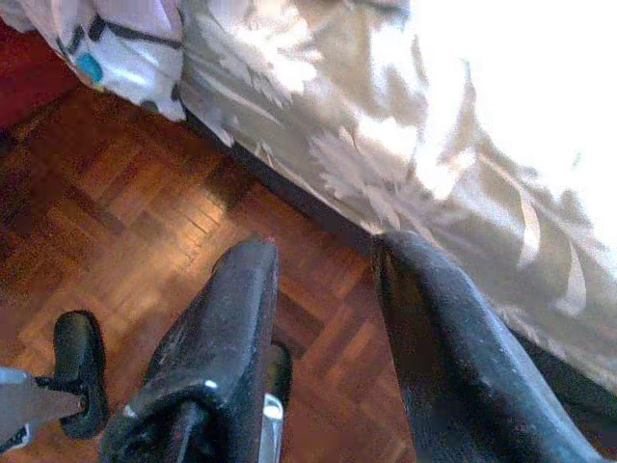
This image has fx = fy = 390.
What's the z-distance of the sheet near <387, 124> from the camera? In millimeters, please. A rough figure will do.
298 mm
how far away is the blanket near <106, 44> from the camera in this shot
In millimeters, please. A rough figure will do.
329 mm
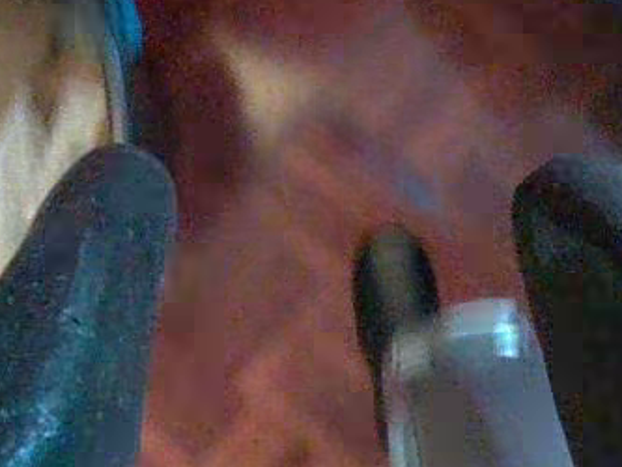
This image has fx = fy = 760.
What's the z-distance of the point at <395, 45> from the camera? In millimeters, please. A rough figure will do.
625 mm
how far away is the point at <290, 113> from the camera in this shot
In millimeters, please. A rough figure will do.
631 mm
